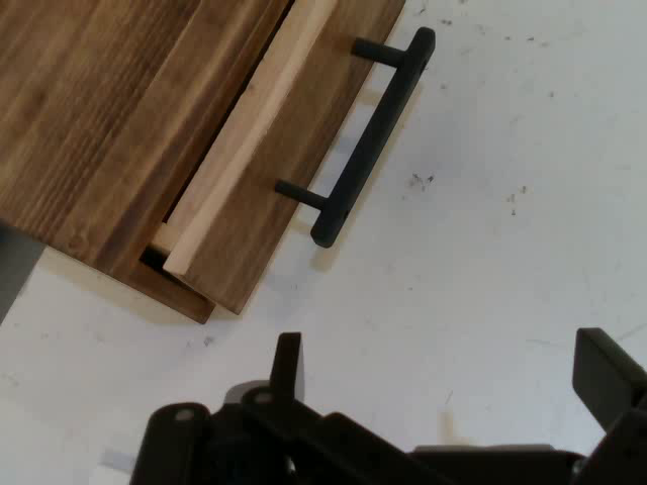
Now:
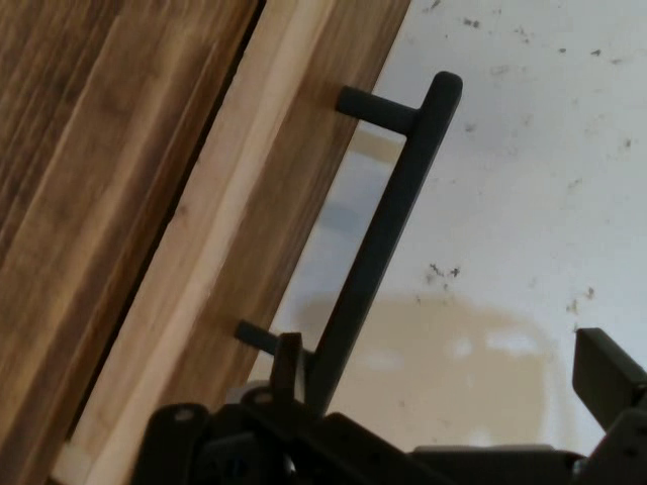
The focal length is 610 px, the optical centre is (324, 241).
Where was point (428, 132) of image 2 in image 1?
[411, 62]
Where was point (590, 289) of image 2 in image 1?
[524, 187]
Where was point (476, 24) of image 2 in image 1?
[449, 23]
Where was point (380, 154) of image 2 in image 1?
hidden
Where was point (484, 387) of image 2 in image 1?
[448, 252]
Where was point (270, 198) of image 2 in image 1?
[306, 90]
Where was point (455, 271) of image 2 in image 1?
[430, 178]
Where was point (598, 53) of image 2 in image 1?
[532, 39]
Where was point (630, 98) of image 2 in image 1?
[553, 66]
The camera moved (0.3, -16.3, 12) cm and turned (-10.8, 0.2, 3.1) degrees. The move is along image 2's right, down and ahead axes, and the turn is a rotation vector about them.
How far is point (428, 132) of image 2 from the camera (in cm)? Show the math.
In image 1: (411, 62)
Lens distortion: small
Without the rotation = (411, 62) rotated by (10.8, -0.2, -3.1) degrees = (402, -77)
Parallax in y = -77 − 132 = -209 px
Pixels from centre = -77 − 241 = -318 px
Depth = (focal length × move down − pixels from centre × move ahead) / parallax = (610 × (-16.3) − (-318) × 12) / (-209) = (-9943 − (-3816)) / (-209) = -6127 / (-209) = 29.3 cm
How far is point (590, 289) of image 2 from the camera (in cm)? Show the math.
In image 1: (524, 187)
Lens distortion: small
Without the rotation = (524, 187) rotated by (10.8, -0.2, -3.1) degrees = (523, 57)
Parallax in y = 57 − 289 = -232 px
Pixels from centre = 57 − 241 = -184 px
Depth = (focal length × move down − pixels from centre × move ahead) / parallax = (610 × (-16.3) − (-184) × 12) / (-232) = (-9943 − (-2208)) / (-232) = -7735 / (-232) = 33.3 cm
